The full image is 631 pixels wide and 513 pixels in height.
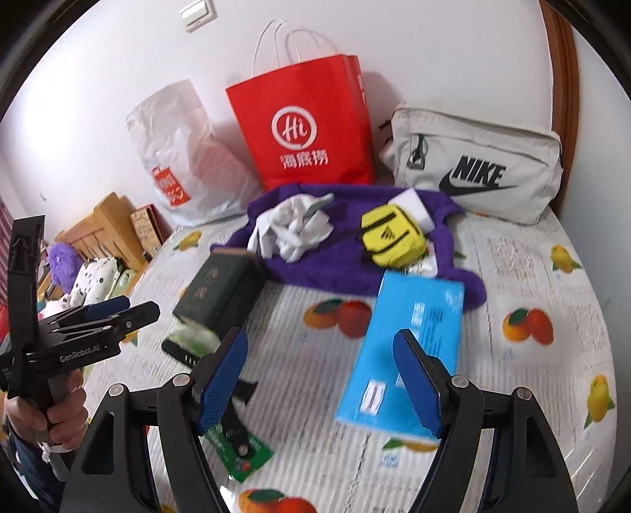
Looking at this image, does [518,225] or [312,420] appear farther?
[518,225]

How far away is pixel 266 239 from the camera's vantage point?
37.5cm

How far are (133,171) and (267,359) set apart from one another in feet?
2.809

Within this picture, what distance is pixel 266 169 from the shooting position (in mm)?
468

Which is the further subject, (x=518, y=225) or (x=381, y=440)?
(x=518, y=225)

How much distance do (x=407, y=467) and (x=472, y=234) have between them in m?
0.332

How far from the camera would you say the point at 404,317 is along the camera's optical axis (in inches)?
8.10

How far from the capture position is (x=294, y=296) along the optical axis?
32.6 centimetres

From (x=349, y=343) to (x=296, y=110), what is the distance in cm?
37.1

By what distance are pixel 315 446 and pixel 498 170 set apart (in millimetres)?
449

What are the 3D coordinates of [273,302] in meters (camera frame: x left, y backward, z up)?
(0.065, -0.328, -0.047)

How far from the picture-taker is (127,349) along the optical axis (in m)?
0.317

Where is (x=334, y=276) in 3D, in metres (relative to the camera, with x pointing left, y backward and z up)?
(-0.016, -0.292, -0.010)

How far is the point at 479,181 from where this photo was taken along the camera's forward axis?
0.315 meters

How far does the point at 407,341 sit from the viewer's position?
0.335 feet

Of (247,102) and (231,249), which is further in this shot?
(247,102)

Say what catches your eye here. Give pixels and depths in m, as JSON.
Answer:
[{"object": "dark green box", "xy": [217, 292], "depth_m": 0.275}, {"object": "small yellow pouch", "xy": [391, 237], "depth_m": 0.315}, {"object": "green packet", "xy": [260, 454], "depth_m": 0.189}, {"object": "blue tissue pack", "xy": [400, 309], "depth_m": 0.213}, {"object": "grey Nike bag", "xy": [477, 162], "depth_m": 0.302}, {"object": "purple fuzzy cloth", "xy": [327, 257], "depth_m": 0.357}]

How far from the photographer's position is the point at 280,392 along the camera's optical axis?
239mm
